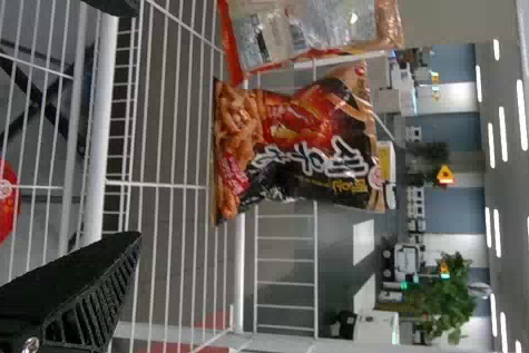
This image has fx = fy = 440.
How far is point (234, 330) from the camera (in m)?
0.531
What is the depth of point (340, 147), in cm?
46.3
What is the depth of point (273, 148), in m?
0.476
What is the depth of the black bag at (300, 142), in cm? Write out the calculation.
Physical size ≈ 17.7 cm
Edges: (213, 149), (376, 136)
Apparent size = √((376 - 213)² + (149 - 136)²) = 164 px
Depth = focal length · physical size / apparent size = 440 · 17.7 / 164 = 47.5 cm
